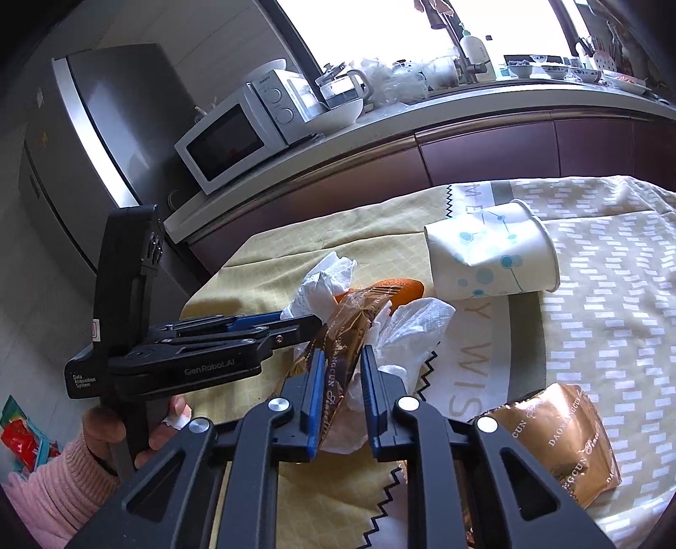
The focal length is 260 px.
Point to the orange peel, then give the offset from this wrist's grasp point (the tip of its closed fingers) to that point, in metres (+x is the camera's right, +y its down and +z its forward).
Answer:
(404, 291), offset (0.043, -0.038, 0.043)

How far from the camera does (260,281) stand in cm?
31.4

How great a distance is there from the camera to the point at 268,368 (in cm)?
20.2

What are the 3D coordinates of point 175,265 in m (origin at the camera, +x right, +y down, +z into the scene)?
(-0.526, -0.086, 0.713)

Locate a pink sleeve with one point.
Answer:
[51,494]

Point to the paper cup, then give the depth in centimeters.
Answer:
[490, 258], 12.6 centimeters

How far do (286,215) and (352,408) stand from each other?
0.57 metres

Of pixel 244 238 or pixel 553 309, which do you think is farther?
pixel 244 238

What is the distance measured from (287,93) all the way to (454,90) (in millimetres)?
577

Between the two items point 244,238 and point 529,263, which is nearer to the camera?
point 529,263

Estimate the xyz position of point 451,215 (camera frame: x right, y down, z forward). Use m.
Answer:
(0.111, -0.077, 0.234)

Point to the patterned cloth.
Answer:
(604, 296)

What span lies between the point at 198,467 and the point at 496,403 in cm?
13.5

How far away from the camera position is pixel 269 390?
7.34 inches

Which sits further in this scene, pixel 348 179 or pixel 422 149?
pixel 348 179

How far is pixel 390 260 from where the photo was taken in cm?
23.4

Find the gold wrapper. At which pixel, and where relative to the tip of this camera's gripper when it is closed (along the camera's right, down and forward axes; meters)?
(351, 330), offset (0.005, -0.018, -0.001)

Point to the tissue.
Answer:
(406,330)

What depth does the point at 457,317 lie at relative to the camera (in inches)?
6.33

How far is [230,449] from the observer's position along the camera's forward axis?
6.2cm

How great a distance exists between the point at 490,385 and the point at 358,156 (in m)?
0.50

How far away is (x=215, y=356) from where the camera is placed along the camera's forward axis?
0.11 metres

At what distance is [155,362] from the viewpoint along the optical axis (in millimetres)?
94
